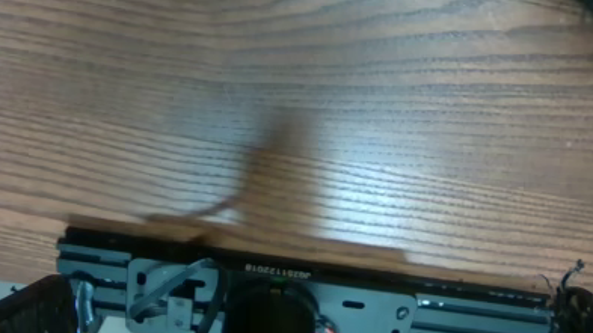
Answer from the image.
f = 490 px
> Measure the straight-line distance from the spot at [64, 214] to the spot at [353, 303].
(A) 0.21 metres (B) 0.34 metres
A
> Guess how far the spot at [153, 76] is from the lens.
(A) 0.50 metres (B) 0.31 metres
B
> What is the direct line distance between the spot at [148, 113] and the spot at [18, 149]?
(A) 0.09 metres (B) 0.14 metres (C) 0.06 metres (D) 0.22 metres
A
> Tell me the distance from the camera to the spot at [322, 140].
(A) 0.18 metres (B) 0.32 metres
B
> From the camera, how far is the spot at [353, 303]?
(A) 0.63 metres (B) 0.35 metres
B
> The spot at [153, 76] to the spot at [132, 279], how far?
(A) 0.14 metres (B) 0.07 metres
A
